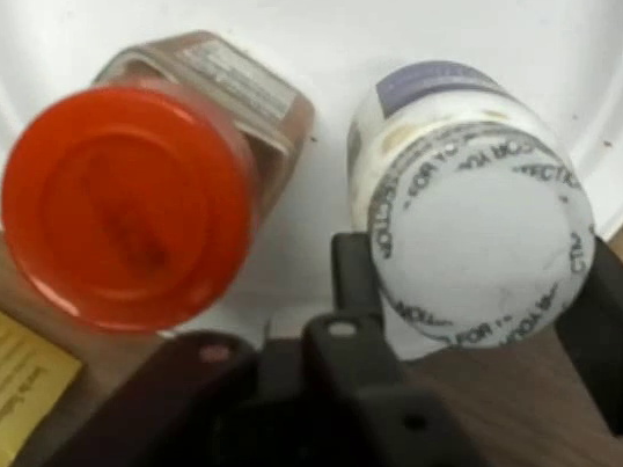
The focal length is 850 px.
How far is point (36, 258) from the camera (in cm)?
14.5
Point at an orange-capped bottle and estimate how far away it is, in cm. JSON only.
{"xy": [151, 166], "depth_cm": 14.1}
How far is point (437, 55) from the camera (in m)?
0.239
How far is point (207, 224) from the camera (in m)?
0.143
